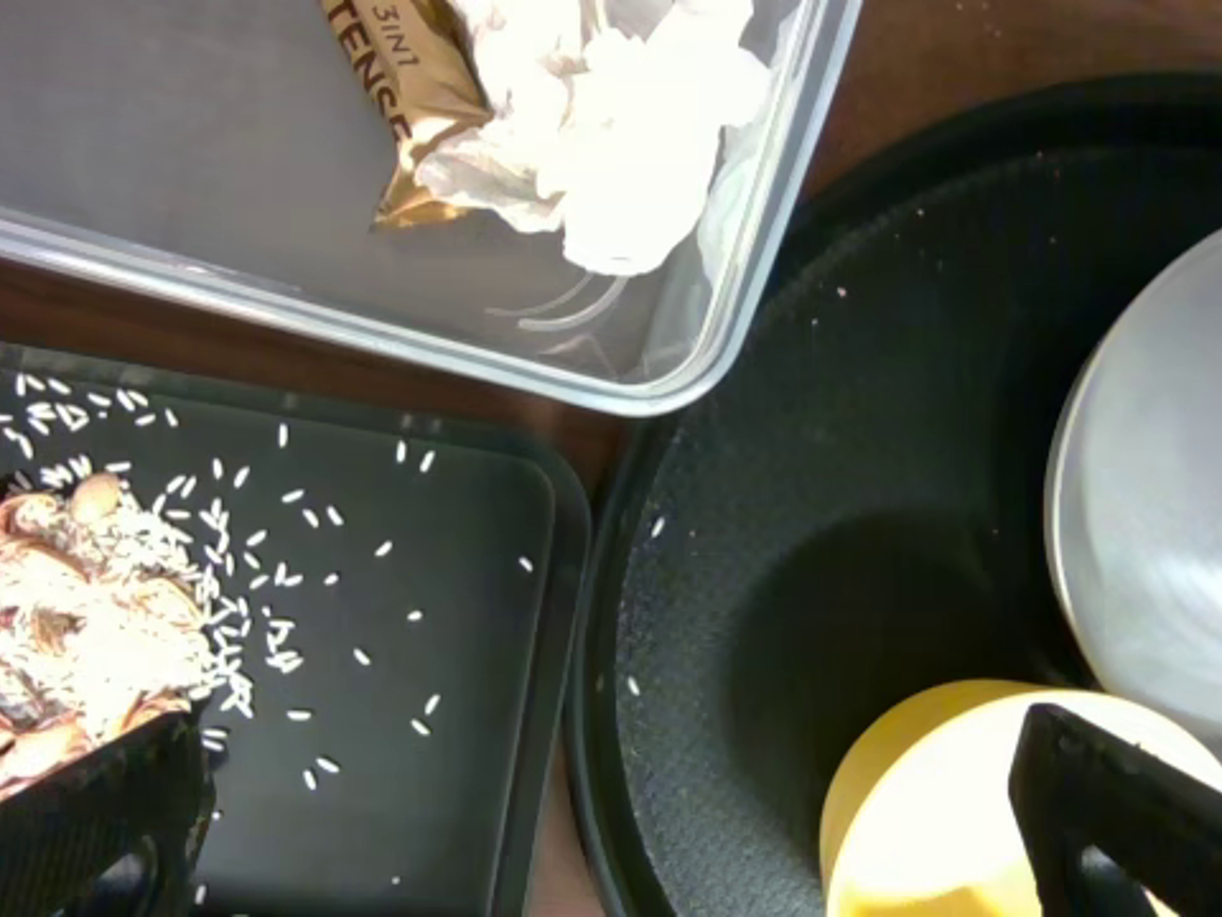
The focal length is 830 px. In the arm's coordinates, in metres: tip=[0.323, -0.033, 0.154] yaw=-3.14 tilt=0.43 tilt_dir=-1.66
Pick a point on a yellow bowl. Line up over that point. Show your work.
Yellow bowl: pixel (925, 854)
Where the gripper would land: (592, 559)
Gap right in the picture ≈ 0.107 m
Gap up in the picture ≈ -0.094 m
Picture right, in the arm's axes = (cos(yaw), sin(yaw)) = (cos(-3.14), sin(-3.14)) = (-1.000, -0.002)
Picture up, in the arm's axes = (-sin(yaw), cos(yaw)) = (0.002, -1.000)
Move = gap right * picture right + gap up * picture up = 0.107 * (-1.000, -0.002) + (-0.094) * (0.002, -1.000) = (-0.107, 0.094) m
New position = tip + move = (0.323, -0.033) + (-0.107, 0.094) = (0.216, 0.061) m
Distance to move = sqrt((-0.107)^2 + 0.094^2) = 0.142 m
Lined up to begin with (within 0.02 m)? 0.142 >= 0.02, so no
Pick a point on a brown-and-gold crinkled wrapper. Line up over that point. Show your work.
Brown-and-gold crinkled wrapper: pixel (431, 77)
Where the gripper would land: (592, 559)
Gap right in the picture ≈ -0.044 m
Gap up in the picture ≈ 0.131 m
Picture right, in the arm's axes = (cos(yaw), sin(yaw)) = (cos(-3.14), sin(-3.14)) = (-1.000, -0.002)
Picture up, in the arm's axes = (-sin(yaw), cos(yaw)) = (0.002, -1.000)
Move = gap right * picture right + gap up * picture up = -0.044 * (-1.000, -0.002) + 0.131 * (0.002, -1.000) = (0.044, -0.131) m
New position = tip + move = (0.323, -0.033) + (0.044, -0.131) = (0.367, -0.164) m
Distance to move = sqrt(0.044^2 + (-0.131)^2) = 0.138 m
Lined up to begin with (within 0.02 m)? 0.138 >= 0.02, so no
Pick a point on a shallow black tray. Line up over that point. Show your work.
Shallow black tray: pixel (833, 587)
Where the gripper would land: (592, 559)
Gap right in the picture ≈ 0.077 m
Gap up in the picture ≈ -0.010 m
Picture right, in the arm's axes = (cos(yaw), sin(yaw)) = (cos(-3.14), sin(-3.14)) = (-1.000, -0.002)
Picture up, in the arm's axes = (-sin(yaw), cos(yaw)) = (0.002, -1.000)
Move = gap right * picture right + gap up * picture up = 0.077 * (-1.000, -0.002) + (-0.010) * (0.002, -1.000) = (-0.077, 0.010) m
New position = tip + move = (0.323, -0.033) + (-0.077, 0.010) = (0.246, -0.023) m
Distance to move = sqrt((-0.077)^2 + 0.010^2) = 0.078 m
Lined up to begin with (within 0.02 m)? 0.078 >= 0.02, so no
